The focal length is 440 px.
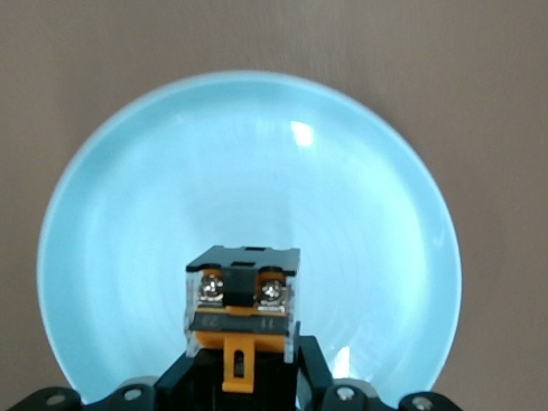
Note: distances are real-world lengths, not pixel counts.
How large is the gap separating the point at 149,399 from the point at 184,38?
0.152 meters

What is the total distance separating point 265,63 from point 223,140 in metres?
0.040

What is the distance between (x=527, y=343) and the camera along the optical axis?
206mm

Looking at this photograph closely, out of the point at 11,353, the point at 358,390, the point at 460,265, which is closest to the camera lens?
the point at 358,390

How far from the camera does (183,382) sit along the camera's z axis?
0.123 meters

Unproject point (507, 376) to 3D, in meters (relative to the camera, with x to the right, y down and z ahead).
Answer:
(0.115, 0.084, 0.209)

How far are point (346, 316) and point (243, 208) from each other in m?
0.070

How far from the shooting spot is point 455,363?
0.686 feet

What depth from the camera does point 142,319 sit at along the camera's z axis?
0.682 ft

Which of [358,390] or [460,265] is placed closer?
[358,390]

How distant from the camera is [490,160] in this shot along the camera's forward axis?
197 mm

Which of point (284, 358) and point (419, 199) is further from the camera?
point (419, 199)

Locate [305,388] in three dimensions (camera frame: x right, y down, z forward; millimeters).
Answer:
(10, 55, 130)

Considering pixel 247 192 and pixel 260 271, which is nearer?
pixel 260 271

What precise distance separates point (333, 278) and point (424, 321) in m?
0.045

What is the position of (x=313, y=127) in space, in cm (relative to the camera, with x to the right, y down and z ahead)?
(1.7, -3.4, 18.9)

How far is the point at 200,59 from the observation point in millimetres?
197

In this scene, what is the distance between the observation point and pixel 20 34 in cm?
19.8

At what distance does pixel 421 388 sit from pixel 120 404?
0.140 m

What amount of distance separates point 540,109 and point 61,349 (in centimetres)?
24.3

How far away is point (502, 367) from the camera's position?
0.208 m

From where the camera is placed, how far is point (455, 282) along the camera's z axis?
7.30 inches

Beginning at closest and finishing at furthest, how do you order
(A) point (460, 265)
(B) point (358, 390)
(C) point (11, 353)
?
(B) point (358, 390) < (A) point (460, 265) < (C) point (11, 353)
